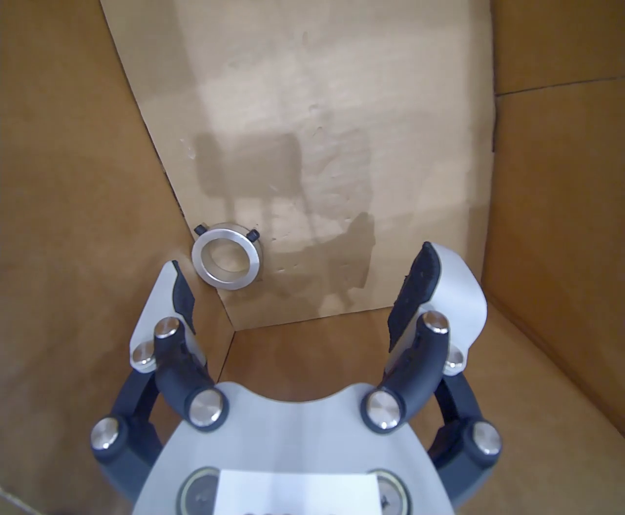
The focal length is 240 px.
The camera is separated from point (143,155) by 0.137 m.
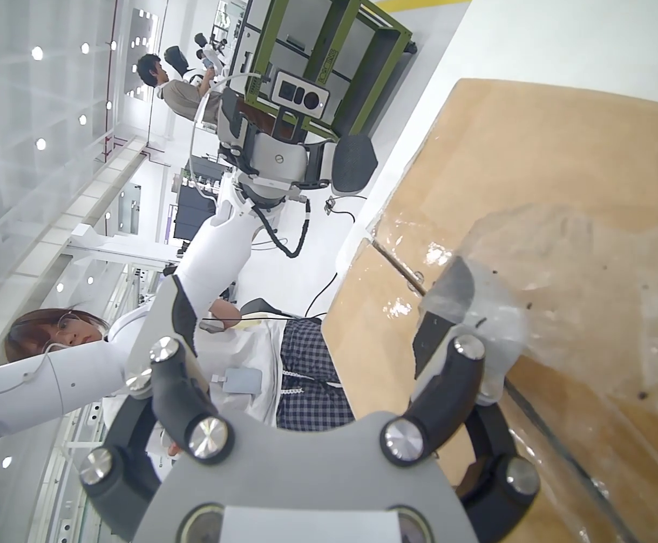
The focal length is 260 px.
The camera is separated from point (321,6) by 1.195 m.
